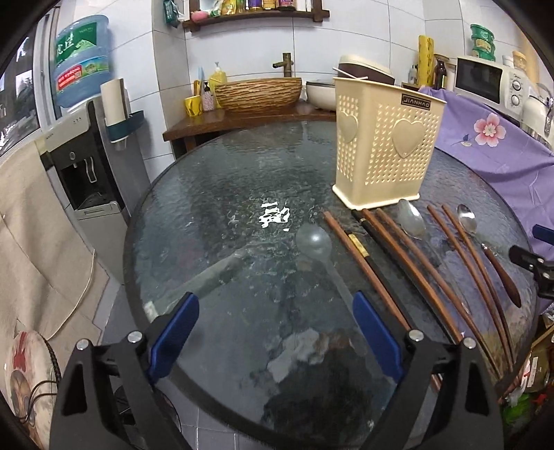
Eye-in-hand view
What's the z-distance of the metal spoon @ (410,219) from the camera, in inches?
approx. 8.4 in
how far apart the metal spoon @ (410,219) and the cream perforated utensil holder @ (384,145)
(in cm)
approx. 9.0 cm
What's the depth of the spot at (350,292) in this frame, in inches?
approx. 6.7 in
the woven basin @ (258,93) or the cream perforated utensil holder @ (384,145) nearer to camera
the cream perforated utensil holder
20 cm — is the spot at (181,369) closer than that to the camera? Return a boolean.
true
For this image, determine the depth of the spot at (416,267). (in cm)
approx. 17.9 cm
